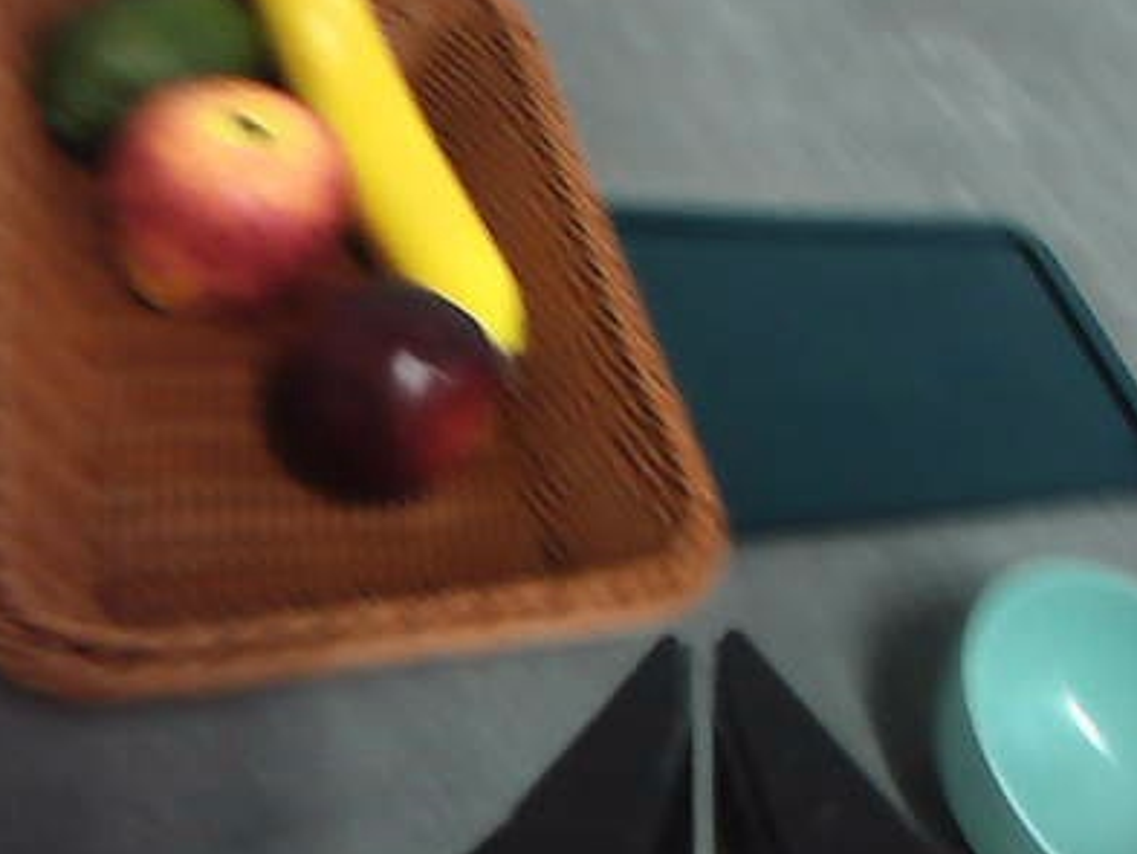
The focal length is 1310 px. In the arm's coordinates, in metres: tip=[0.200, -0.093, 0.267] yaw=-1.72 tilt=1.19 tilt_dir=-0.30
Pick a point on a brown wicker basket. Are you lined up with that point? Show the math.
Brown wicker basket: at (30, 505)
Spot straight below the gripper: below the picture
Offset right in the picture ≈ -0.106 m
Offset up in the picture ≈ 0.138 m
Picture right, in the arm's axes = (cos(yaw), sin(yaw)) = (cos(-1.72), sin(-1.72)) = (-0.149, -0.989)
Picture up, in the arm's axes = (-sin(yaw), cos(yaw)) = (0.989, -0.149)
Move = offset right × picture right + offset up × picture up = -0.106 × (-0.149, -0.989) + 0.138 × (0.989, -0.149) = (0.152, 0.084) m
New position = tip + move = (0.200, -0.093) + (0.152, 0.084) = (0.352, -0.009) m
Distance to move = √(0.152² + 0.084²) = 0.174 m
Lined up (within 0.02 m)? 0.174 ≥ 0.02, so no
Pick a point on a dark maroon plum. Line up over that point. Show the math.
Dark maroon plum: at (386, 389)
Spot straight below the gripper: below the picture
Offset right in the picture ≈ -0.032 m
Offset up in the picture ≈ 0.189 m
Picture right, in the arm's axes = (cos(yaw), sin(yaw)) = (cos(-1.72), sin(-1.72)) = (-0.149, -0.989)
Picture up, in the arm's axes = (-sin(yaw), cos(yaw)) = (0.989, -0.149)
Move = offset right × picture right + offset up × picture up = -0.032 × (-0.149, -0.989) + 0.189 × (0.989, -0.149) = (0.192, 0.003) m
New position = tip + move = (0.200, -0.093) + (0.192, 0.003) = (0.392, -0.090) m
Distance to move = √(0.192² + 0.003²) = 0.192 m
Lined up before the move (within 0.02 m)? 0.192 ≥ 0.02, so no
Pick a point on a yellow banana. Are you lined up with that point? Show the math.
Yellow banana: at (363, 99)
Spot straight below the gripper: below the picture
Offset right in the picture ≈ -0.062 m
Offset up in the picture ≈ 0.310 m
Picture right, in the arm's axes = (cos(yaw), sin(yaw)) = (cos(-1.72), sin(-1.72)) = (-0.149, -0.989)
Picture up, in the arm's axes = (-sin(yaw), cos(yaw)) = (0.989, -0.149)
Move = offset right × picture right + offset up × picture up = -0.062 × (-0.149, -0.989) + 0.310 × (0.989, -0.149) = (0.316, 0.015) m
New position = tip + move = (0.200, -0.093) + (0.316, 0.015) = (0.516, -0.078) m
Distance to move = √(0.316² + 0.015²) = 0.316 m
Lined up (within 0.02 m)? 0.316 ≥ 0.02, so no
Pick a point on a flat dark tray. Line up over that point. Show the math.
Flat dark tray: at (869, 360)
Spot straight below the gripper: below the picture
Offset right in the picture ≈ 0.159 m
Offset up in the picture ≈ 0.330 m
Picture right, in the arm's axes = (cos(yaw), sin(yaw)) = (cos(-1.72), sin(-1.72)) = (-0.149, -0.989)
Picture up, in the arm's axes = (-sin(yaw), cos(yaw)) = (0.989, -0.149)
Move = offset right × picture right + offset up × picture up = 0.159 × (-0.149, -0.989) + 0.330 × (0.989, -0.149) = (0.303, -0.206) m
New position = tip + move = (0.200, -0.093) + (0.303, -0.206) = (0.503, -0.299) m
Distance to move = √(0.303² + (-0.206)²) = 0.366 m
Lined up before the move (within 0.02 m)? 0.366 ≥ 0.02, so no
